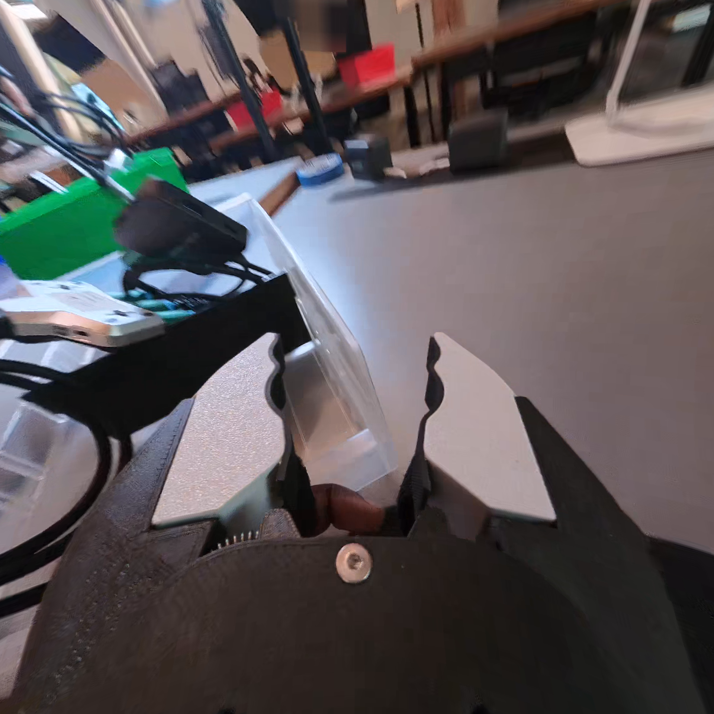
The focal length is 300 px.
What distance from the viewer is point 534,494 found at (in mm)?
63

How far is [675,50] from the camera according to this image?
8.719 ft

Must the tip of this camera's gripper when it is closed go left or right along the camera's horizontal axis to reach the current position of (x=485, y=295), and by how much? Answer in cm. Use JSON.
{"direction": "right", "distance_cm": 11.3}

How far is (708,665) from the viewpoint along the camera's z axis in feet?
0.31

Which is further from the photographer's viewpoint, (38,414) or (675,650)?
(38,414)

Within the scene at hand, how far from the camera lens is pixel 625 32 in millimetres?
1108

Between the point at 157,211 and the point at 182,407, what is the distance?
0.463 feet

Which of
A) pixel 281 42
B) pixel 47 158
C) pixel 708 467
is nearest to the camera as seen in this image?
pixel 708 467

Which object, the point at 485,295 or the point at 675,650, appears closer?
the point at 675,650

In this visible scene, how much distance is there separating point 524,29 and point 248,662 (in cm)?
177.1

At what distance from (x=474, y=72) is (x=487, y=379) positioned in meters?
1.75

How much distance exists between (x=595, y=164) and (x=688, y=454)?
0.37 m

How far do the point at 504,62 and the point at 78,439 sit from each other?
1.89 m

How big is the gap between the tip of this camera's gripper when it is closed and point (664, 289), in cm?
23.6

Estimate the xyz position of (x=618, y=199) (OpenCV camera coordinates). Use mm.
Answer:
(263, -158, 301)

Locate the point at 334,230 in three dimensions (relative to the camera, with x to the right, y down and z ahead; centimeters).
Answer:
(-3.3, -18.6, 43.9)

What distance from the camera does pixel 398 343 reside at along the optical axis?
0.830 ft

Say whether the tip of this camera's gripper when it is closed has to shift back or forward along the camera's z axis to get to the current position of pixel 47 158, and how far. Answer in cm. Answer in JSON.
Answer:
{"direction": "forward", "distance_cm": 48.6}

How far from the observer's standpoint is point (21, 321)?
0.16 m

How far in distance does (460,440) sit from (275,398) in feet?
0.19

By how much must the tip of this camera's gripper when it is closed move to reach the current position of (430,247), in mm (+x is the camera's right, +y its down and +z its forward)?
(84, -115, 195)

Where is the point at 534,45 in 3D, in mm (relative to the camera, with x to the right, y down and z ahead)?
(739, -1299, 1249)

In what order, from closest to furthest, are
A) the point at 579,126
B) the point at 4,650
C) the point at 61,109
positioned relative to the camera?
the point at 4,650, the point at 579,126, the point at 61,109

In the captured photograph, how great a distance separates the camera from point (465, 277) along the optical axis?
286 millimetres

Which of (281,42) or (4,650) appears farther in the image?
(281,42)

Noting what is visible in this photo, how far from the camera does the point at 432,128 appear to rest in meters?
2.21

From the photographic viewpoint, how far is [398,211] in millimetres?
421
